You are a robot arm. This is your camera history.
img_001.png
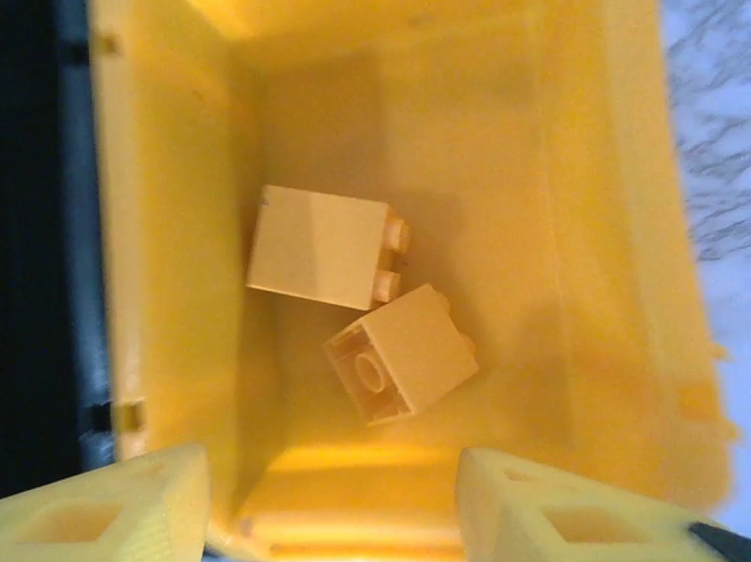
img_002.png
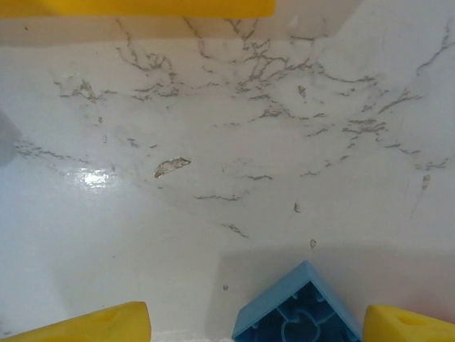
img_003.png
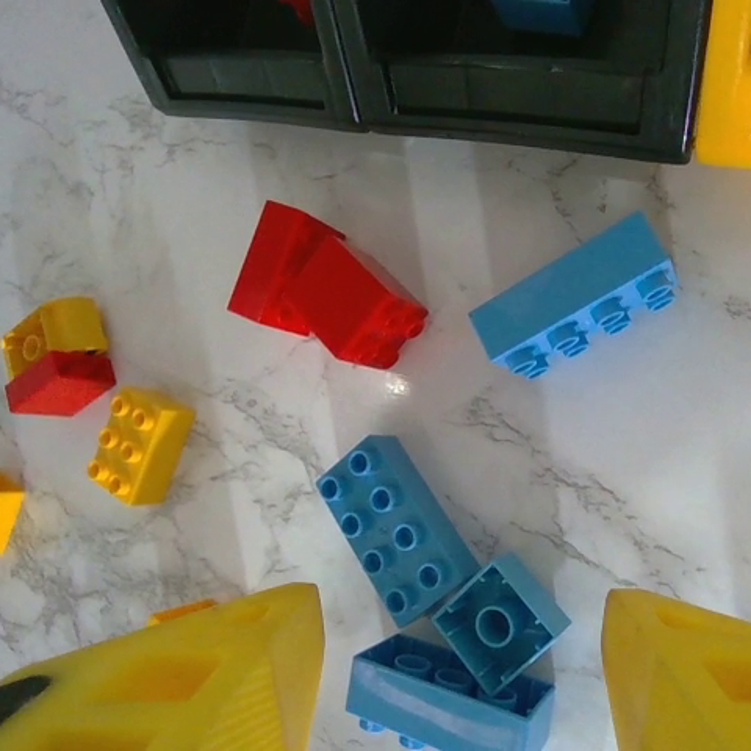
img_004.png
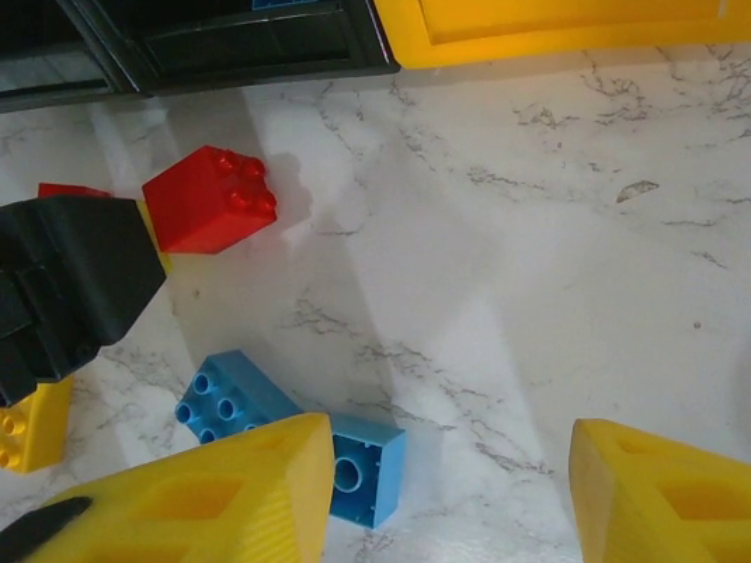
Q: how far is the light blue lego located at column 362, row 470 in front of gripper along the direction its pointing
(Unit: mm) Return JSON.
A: {"estimate_mm": 77}
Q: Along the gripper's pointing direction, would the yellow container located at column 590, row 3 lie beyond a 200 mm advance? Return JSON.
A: {"estimate": false}
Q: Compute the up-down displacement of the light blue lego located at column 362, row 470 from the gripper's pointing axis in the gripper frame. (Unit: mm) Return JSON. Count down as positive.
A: {"down_mm": 93}
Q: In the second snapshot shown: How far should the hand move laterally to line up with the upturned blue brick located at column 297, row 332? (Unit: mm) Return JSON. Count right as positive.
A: {"right_mm": 14}
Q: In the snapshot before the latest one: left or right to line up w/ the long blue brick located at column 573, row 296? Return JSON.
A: {"estimate": "right"}
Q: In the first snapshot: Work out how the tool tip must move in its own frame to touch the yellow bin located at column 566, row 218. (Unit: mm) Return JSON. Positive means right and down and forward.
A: {"right_mm": 67, "down_mm": -24, "forward_mm": 74}
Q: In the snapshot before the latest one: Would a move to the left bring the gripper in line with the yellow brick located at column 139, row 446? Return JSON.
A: {"estimate": true}
